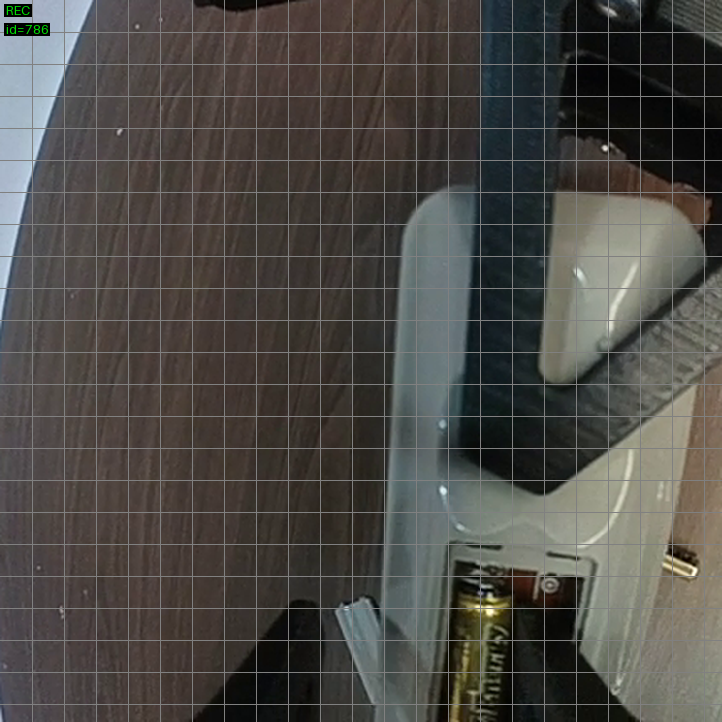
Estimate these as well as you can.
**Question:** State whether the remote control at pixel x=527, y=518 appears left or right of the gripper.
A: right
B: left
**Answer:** A

